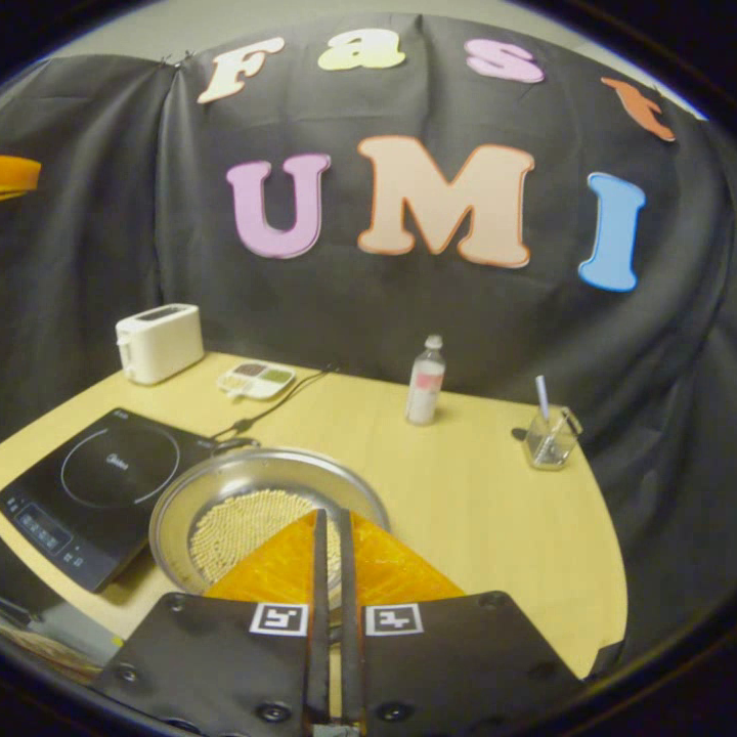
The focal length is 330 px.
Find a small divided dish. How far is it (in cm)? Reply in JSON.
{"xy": [255, 381], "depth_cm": 78.3}
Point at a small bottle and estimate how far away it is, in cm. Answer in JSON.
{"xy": [424, 394], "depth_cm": 65.5}
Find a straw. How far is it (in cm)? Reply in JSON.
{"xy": [542, 397], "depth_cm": 56.0}
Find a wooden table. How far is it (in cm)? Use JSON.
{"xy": [496, 532], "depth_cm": 39.1}
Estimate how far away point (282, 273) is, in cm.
80.2
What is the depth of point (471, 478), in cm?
50.9
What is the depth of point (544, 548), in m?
0.347
